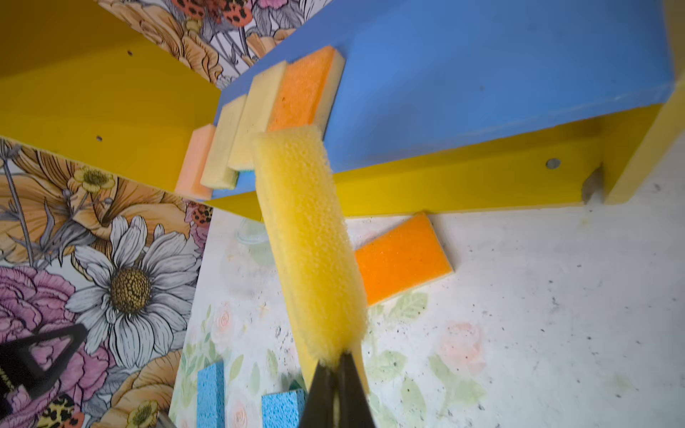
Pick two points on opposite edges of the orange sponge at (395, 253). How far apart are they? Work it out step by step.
True size ~ 6.7 cm
Edge pixels: (386, 233), (411, 287)
Size in the image = sqrt((411 - 386)**2 + (287 - 233)**2) = 60 px
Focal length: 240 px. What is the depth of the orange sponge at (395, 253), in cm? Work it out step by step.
Distance from the camera = focal length * true size / size in the image = 240 * 6.7 / 60 = 26.8 cm
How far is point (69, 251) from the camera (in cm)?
50.9
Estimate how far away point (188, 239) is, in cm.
69.0
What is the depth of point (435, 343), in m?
0.253
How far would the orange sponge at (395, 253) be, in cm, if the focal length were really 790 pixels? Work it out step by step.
Distance from the camera = focal length * true size / size in the image = 790 * 6.7 / 60 = 88.2 cm
